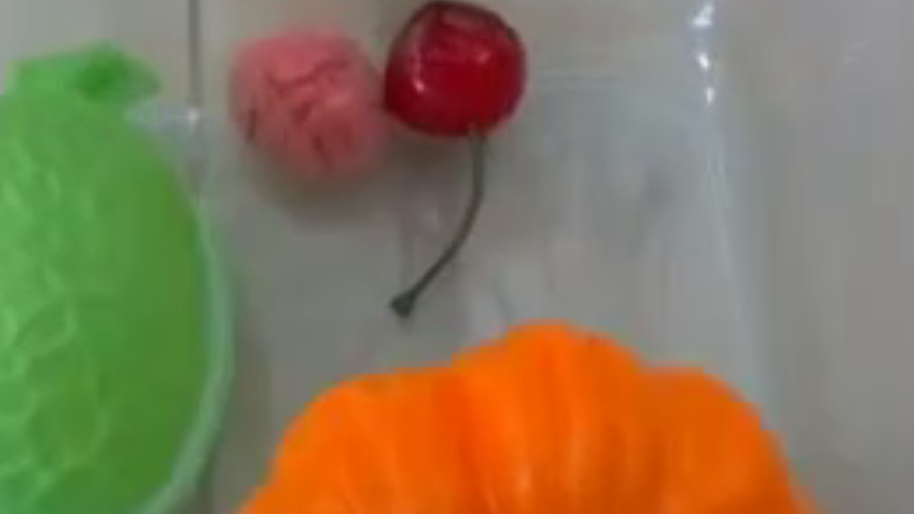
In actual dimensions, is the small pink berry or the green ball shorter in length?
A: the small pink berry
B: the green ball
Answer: A
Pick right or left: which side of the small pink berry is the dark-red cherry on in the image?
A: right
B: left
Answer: A
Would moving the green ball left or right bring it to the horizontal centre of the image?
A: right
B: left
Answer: A
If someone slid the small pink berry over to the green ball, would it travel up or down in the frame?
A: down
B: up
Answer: A
